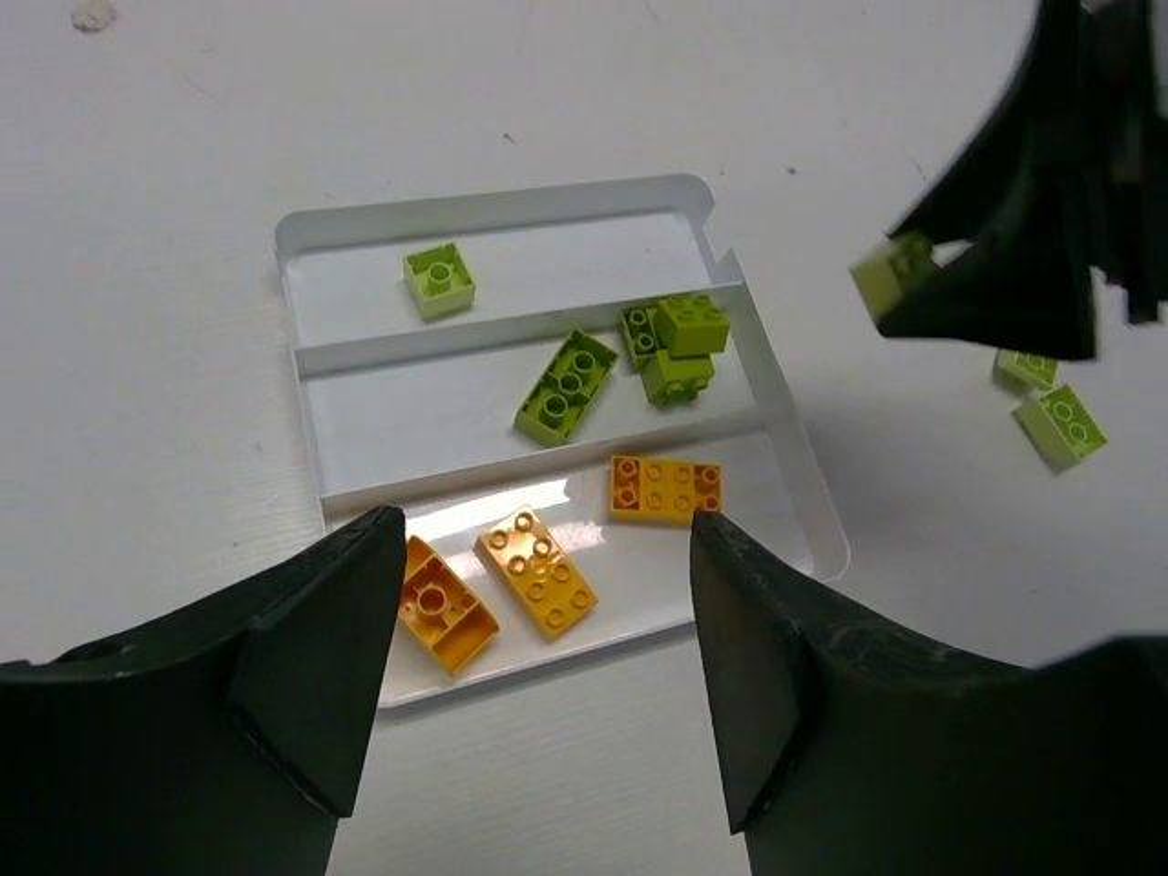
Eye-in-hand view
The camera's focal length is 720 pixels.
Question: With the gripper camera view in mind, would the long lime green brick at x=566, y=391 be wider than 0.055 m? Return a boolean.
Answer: false

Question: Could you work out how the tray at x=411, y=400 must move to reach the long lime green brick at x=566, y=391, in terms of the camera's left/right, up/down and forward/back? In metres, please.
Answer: right 0.086 m, up 0.005 m and back 0.000 m

